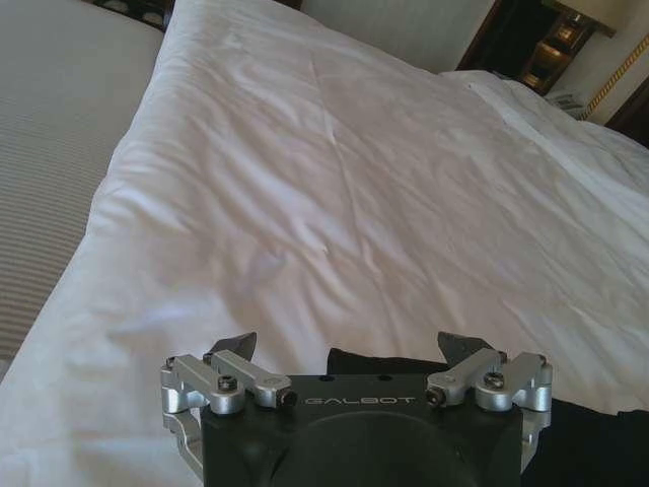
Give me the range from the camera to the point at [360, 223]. Roughly 0.541 meters.
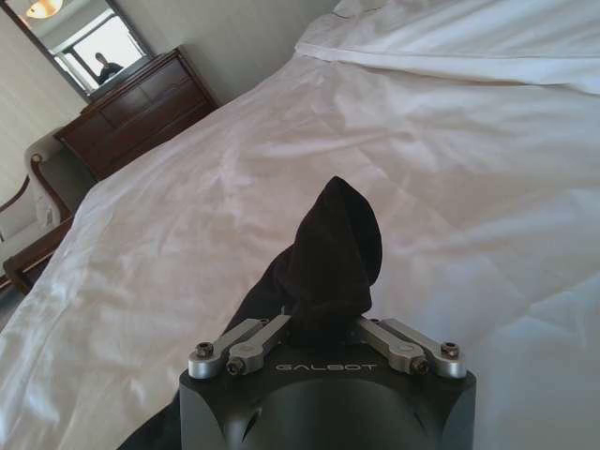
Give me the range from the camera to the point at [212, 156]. Roughly 0.992 meters.
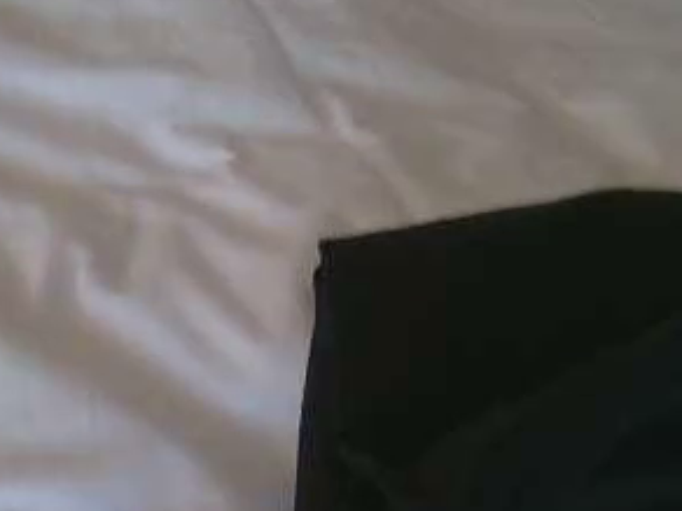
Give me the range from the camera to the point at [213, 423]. Roughly 0.311 meters.
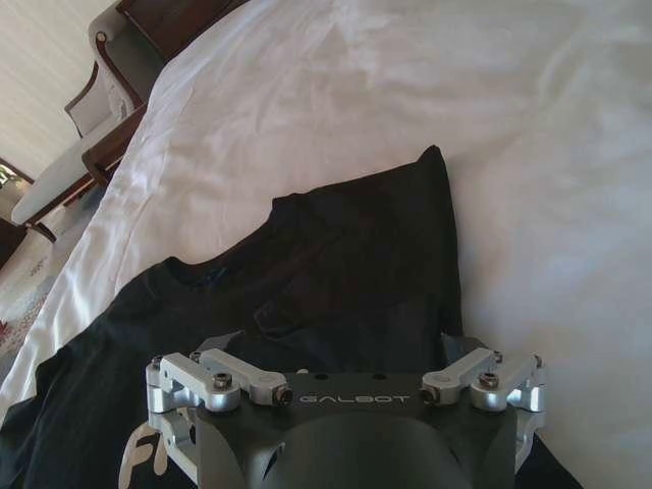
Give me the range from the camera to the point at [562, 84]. Roughly 0.308 meters.
